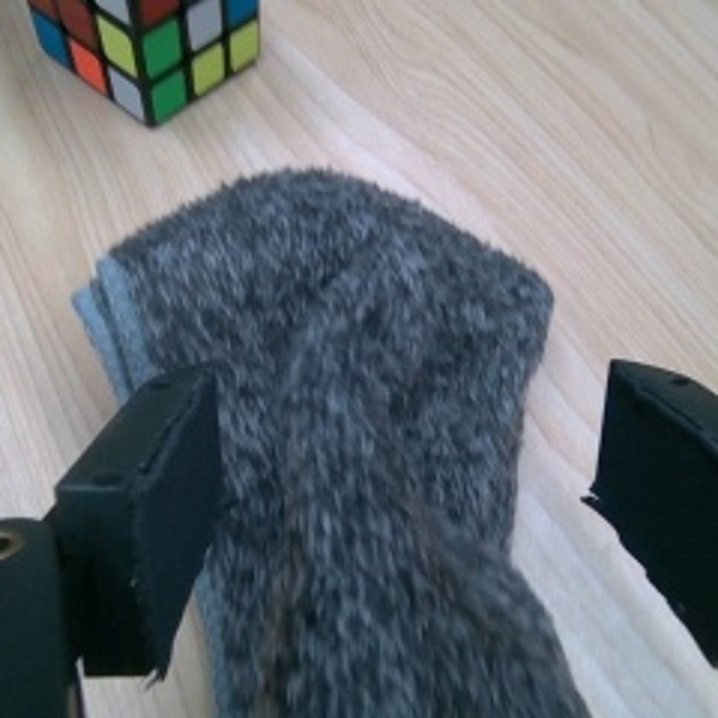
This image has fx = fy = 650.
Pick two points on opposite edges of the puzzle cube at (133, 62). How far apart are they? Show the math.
Physical span ≈ 6.8 cm
Edge pixels: (58, 62), (252, 62)
Apparent span = 252 − 58 = 194 px
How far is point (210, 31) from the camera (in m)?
0.220
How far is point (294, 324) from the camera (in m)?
0.154
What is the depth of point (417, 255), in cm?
15.7
